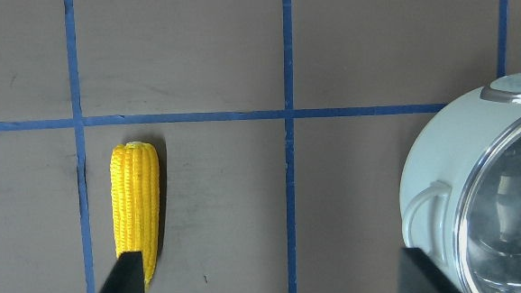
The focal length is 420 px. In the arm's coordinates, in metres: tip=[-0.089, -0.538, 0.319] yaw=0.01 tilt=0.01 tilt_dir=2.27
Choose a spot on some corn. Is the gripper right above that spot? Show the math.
Corn: pixel (136, 203)
Going straight down, the gripper lands at: (248, 133)
Error right in the image ≈ -0.118 m
Error up in the image ≈ -0.066 m
Image right, in the arm's axes = (cos(yaw), sin(yaw)) = (cos(0.01), sin(0.01)) = (1.000, 0.010)
Image up, in the arm's axes = (-sin(yaw), cos(yaw)) = (-0.010, 1.000)
Move = error right × image right + error up × image up = -0.118 × (1.000, 0.010) + (-0.066) × (-0.010, 1.000) = (-0.117, -0.067) m
New position = tip + move = (-0.089, -0.538) + (-0.117, -0.067) = (-0.206, -0.605) m
Length of the move = √((-0.117)² + (-0.067)²) = 0.135 m
Lined up (within 0.02 m)? 0.135 ≥ 0.02, so no
